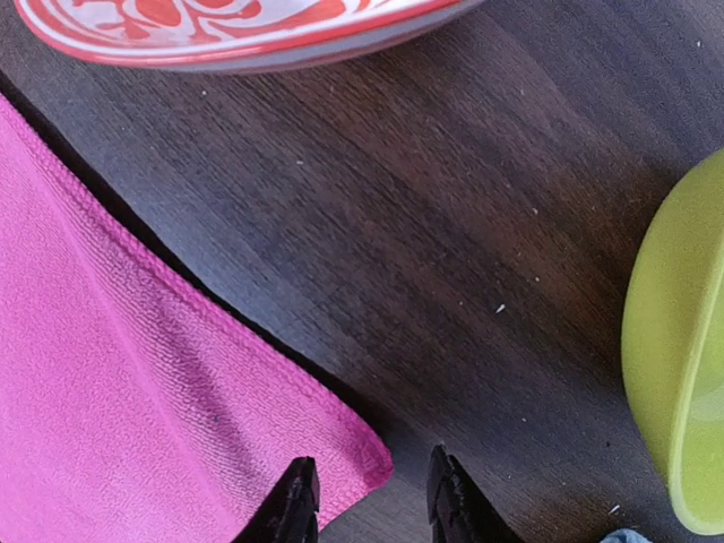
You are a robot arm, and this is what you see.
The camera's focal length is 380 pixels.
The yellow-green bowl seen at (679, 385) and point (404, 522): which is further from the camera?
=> point (404, 522)
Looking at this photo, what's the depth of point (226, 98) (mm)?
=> 95 mm
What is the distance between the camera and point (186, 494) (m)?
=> 0.115 m
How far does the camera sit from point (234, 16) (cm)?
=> 7.2 cm
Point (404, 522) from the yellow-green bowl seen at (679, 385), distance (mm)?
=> 101 mm
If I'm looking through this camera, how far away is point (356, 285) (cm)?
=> 10.1 cm
